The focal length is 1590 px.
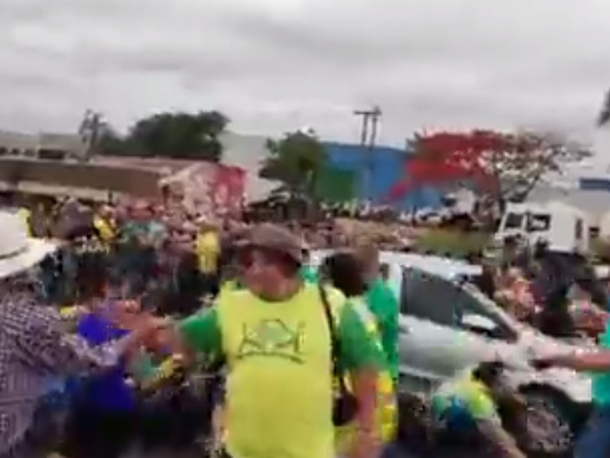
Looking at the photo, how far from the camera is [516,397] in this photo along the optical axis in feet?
36.2

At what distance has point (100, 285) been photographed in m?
16.8

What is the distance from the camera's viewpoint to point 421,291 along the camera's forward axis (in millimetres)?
13058

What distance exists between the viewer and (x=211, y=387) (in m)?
8.81

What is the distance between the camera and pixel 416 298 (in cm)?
1304

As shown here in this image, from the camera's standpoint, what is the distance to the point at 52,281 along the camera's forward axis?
1615 centimetres

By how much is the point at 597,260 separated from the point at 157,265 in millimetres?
5601

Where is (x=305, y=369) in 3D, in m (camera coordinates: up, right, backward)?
(-0.45, 0.00, -5.09)

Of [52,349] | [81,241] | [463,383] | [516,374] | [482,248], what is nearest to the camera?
[52,349]

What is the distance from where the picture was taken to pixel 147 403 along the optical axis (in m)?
10.2

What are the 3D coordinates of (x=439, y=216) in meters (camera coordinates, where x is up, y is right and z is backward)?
(0.58, 6.32, -74.72)

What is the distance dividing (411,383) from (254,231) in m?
7.22

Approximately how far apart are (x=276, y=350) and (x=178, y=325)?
1.39ft

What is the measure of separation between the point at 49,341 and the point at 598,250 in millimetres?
12535

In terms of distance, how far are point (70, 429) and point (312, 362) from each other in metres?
4.91

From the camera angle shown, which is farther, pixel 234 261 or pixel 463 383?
pixel 463 383

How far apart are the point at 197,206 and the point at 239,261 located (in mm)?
49823

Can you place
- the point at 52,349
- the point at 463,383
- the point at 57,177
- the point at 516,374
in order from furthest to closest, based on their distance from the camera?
1. the point at 57,177
2. the point at 516,374
3. the point at 463,383
4. the point at 52,349

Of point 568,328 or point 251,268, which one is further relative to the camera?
point 568,328

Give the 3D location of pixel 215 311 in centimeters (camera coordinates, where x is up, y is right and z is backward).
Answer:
(-27, -29, -525)

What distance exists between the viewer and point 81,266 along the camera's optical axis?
63.0 feet

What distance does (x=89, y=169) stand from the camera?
78.0 m

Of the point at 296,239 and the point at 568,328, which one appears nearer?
the point at 296,239
